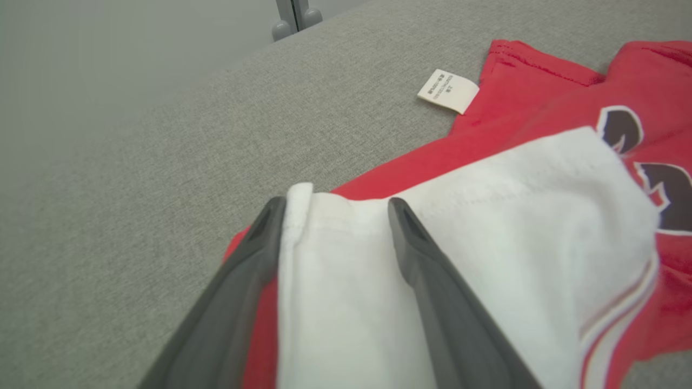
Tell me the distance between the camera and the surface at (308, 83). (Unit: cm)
20.0 centimetres
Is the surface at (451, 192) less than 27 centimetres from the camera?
yes
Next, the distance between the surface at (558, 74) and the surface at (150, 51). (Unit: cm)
53.2 centimetres
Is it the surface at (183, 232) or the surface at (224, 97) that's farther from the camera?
the surface at (224, 97)
